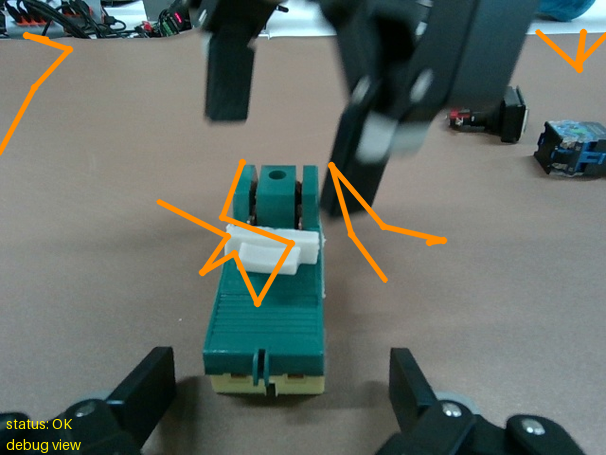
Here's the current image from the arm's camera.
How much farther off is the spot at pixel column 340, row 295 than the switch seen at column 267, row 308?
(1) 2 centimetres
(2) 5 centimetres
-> 2
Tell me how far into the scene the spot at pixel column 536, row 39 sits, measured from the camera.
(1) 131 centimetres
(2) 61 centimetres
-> 2
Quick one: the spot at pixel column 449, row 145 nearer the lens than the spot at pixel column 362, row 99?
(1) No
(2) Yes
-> 1
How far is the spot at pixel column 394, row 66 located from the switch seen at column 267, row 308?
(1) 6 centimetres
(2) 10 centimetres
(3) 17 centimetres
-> 2
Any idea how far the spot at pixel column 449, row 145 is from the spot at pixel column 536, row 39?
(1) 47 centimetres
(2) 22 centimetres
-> 1
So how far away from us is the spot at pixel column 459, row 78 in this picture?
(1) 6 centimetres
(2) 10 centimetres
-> 2
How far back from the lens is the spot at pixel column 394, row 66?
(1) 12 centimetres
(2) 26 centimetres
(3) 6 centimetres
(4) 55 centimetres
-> 1
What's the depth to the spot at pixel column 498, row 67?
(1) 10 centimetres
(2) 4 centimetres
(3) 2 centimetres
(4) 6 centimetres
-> 1
